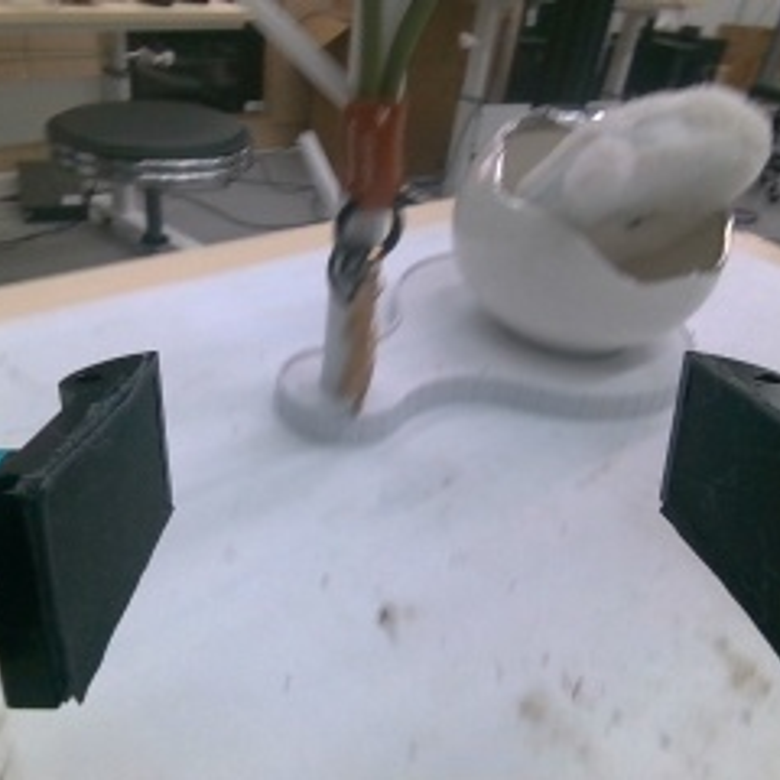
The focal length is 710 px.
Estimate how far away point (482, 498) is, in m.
0.28
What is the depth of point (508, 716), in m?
0.20
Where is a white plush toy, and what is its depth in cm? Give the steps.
Location: (654, 170)
Edge pixels: (568, 219), (751, 108)
Size in the image = √((751 − 568)² + (219 − 108)²) = 214 px
Physical size ≈ 8.9 cm
Depth = focal length × physical size / size in the image = 710 × 8.9 / 214 = 29.5 cm
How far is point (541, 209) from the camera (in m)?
0.30
